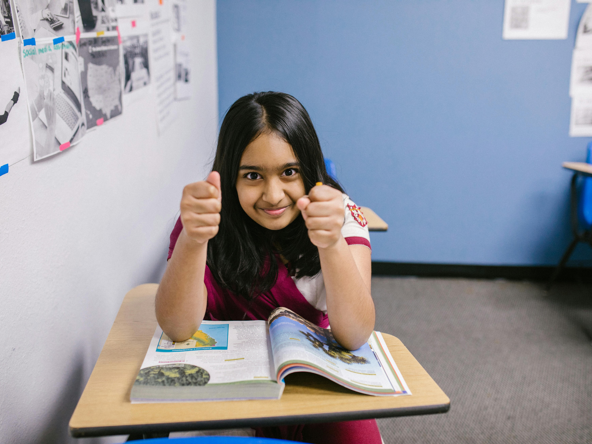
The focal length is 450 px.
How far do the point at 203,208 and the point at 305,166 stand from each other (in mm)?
295

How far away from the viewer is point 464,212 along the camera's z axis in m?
2.76

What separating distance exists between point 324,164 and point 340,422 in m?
0.53

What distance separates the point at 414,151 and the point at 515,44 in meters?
0.80

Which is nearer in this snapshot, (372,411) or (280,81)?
(372,411)

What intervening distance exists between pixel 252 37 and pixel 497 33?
55.1 inches

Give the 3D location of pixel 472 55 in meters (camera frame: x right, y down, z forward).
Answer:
(1.01, -0.95, 2.54)

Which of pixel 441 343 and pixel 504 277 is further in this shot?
pixel 504 277

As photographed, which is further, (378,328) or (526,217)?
(526,217)

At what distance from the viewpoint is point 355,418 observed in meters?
0.62

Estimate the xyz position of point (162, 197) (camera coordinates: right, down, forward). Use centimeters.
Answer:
(-50, -9, 167)

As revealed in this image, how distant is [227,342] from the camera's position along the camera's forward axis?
775mm

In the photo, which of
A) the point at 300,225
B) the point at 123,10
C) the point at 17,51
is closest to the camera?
the point at 17,51

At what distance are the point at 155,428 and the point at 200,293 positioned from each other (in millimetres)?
256

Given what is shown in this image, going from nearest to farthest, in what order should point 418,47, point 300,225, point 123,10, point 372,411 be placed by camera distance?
1. point 372,411
2. point 300,225
3. point 123,10
4. point 418,47

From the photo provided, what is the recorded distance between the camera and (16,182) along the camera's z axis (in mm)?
753

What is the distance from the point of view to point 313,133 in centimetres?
95

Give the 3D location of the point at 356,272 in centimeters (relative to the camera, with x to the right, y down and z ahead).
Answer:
(11, 9, 80)

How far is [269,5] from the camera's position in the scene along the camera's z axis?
2.57 meters

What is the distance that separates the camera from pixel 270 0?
256 cm

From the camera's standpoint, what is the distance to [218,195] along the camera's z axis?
681 millimetres

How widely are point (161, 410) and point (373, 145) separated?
231cm

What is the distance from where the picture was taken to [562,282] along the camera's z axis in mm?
2787
